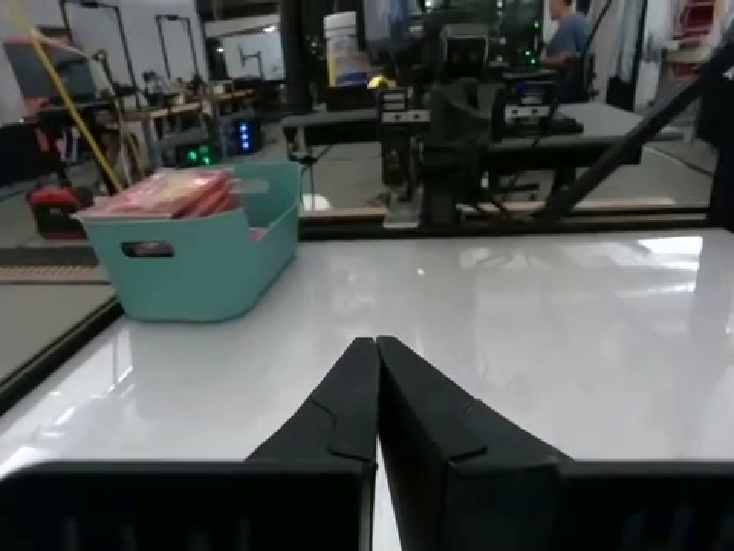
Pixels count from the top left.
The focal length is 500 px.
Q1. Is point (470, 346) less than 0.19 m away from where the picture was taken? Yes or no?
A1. No.

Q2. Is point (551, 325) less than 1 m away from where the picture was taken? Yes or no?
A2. Yes.

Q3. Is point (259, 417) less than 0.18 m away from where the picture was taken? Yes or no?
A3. No.

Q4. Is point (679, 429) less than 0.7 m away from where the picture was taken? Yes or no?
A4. Yes.

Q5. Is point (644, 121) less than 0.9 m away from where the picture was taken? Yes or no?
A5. Yes.

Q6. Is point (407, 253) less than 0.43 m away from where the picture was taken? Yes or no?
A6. No.

